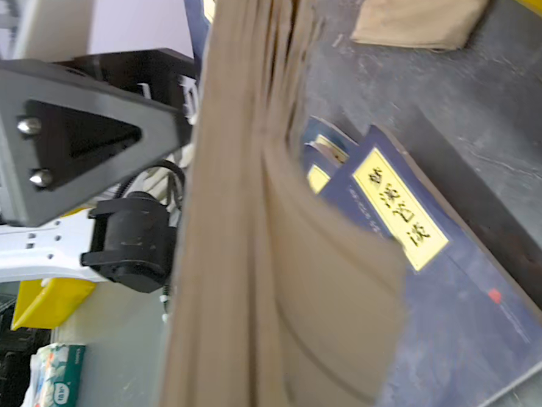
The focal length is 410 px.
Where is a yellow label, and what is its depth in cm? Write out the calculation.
Pixel: (404, 216)
Endpoints: (360, 164), (433, 257)
Span in the image = sqrt((433 - 360)**2 + (257 - 164)**2) = 118 px
Real span ~ 8.9 cm
Depth = focal length * real span / span in the image = 410 * 8.9 / 118 = 30.9 cm
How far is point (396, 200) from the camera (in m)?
0.303
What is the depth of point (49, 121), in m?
0.174
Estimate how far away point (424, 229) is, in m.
0.281
